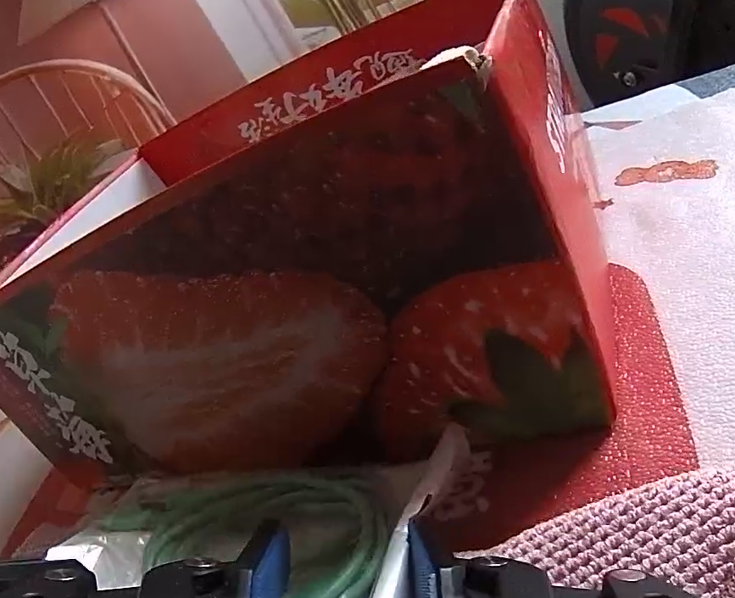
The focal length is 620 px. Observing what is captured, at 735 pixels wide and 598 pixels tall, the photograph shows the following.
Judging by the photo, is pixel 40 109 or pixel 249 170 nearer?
pixel 249 170

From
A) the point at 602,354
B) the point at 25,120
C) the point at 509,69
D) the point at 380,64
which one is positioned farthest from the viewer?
the point at 25,120

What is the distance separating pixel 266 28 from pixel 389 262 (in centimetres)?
72.8

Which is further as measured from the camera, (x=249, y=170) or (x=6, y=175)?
(x=6, y=175)

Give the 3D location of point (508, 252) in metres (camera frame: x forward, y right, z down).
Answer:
(0.172, 0.039, -0.013)

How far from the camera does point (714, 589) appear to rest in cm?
11.0

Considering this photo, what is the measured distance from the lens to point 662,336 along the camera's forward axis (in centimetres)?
22.4

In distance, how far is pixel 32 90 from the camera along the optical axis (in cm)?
72.6

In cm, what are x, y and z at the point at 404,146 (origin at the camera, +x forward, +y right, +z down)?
(16.1, 1.0, -4.0)

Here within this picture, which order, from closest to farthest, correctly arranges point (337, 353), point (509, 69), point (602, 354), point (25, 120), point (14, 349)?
point (509, 69) → point (602, 354) → point (337, 353) → point (14, 349) → point (25, 120)

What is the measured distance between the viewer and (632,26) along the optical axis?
0.964 m

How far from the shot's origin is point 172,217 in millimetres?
194

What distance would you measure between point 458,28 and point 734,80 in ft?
0.726

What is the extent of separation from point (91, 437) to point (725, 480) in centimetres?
28.1

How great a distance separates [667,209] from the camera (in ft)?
0.954

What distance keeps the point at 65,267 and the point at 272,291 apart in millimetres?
87

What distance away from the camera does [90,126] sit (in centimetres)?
77.0

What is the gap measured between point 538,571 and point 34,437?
0.311m

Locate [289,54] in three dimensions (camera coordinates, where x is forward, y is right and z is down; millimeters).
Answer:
(824, -103, -338)

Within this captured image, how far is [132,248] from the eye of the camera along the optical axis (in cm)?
20.7

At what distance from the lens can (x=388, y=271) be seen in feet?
0.613

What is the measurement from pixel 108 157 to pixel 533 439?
0.747 metres

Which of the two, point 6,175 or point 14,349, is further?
point 6,175
